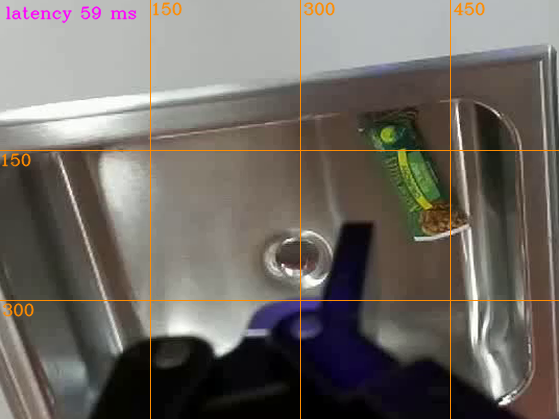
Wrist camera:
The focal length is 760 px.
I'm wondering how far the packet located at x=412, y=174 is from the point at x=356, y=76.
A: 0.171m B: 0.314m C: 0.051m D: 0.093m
A
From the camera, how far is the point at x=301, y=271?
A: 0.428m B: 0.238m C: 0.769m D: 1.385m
C
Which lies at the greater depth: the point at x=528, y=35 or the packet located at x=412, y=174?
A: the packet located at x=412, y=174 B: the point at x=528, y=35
A
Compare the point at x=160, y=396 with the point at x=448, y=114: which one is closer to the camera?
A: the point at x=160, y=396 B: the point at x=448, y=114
A
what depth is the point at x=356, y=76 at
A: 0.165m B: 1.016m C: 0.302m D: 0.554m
D
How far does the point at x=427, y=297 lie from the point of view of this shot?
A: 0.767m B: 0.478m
A
